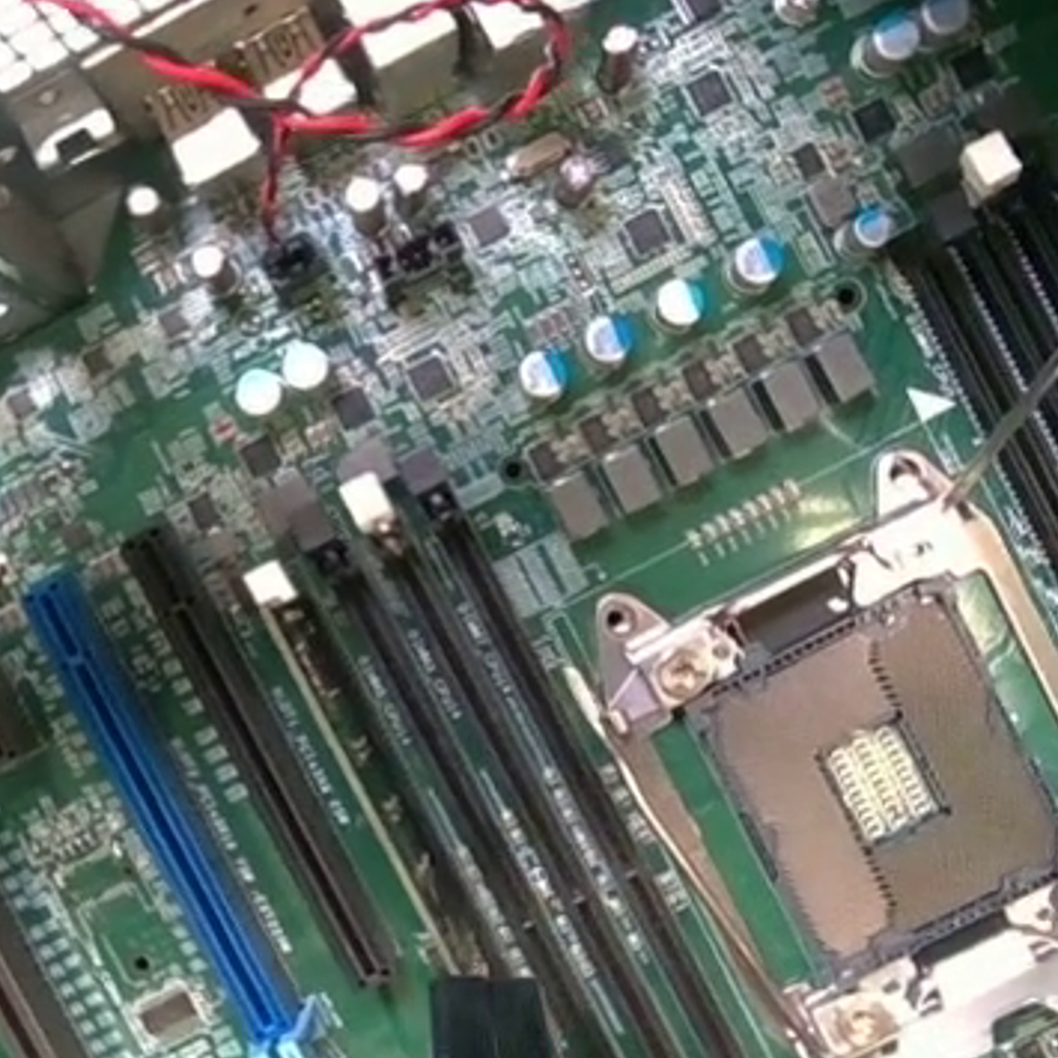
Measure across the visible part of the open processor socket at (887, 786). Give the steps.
Actual size ≈ 8.5 cm
Edge pixels: (781, 579), (1006, 1016)
Size in the image = √((1006 − 781)² + (1016 − 579)²) = 492 px
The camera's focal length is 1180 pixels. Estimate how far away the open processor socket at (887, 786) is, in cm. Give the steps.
Depth = focal length × actual size / size in the image = 1180 × 8.5 / 492 = 20.4 cm
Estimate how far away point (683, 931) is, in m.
0.21
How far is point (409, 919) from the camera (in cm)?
21.7
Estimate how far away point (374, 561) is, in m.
0.21
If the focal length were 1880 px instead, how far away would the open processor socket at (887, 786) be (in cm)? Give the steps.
Depth = focal length × actual size / size in the image = 1880 × 8.5 / 492 = 32.5 cm
